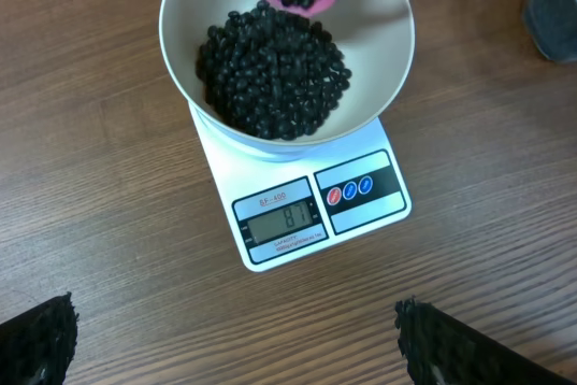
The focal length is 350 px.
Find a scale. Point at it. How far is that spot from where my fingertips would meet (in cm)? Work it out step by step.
Where the fingertips would meet: pixel (243, 317), depth ~ 9.5 cm
Scale: pixel (305, 202), depth ~ 29.1 cm
Forward = object depth - fingertip depth = 29.1 - 9.5 = 19.6 cm
Right of the fingertips ~ 5.0 cm
Down from the fingertips ~ -2.7 cm
Total distance = sqrt(forward**2 + right**2 + down**2) = sqrt(19.6**2 + 5.0**2 + (-2.7)**2) = 20.4 cm
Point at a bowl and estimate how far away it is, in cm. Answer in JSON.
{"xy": [370, 25], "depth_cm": 26.5}
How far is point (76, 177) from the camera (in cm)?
31.0
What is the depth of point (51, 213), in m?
0.304
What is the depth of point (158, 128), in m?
0.320
